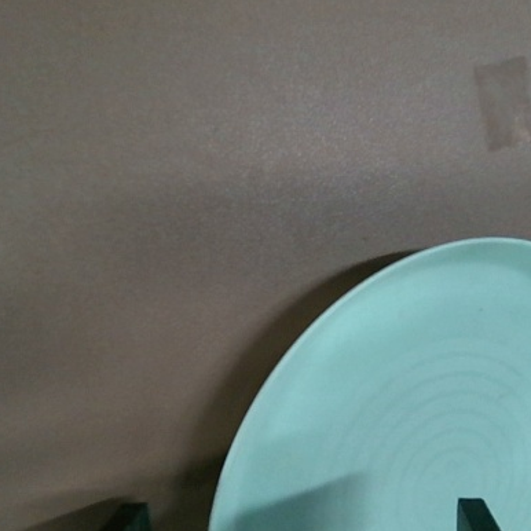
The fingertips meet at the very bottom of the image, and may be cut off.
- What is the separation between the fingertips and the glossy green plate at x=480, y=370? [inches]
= 3
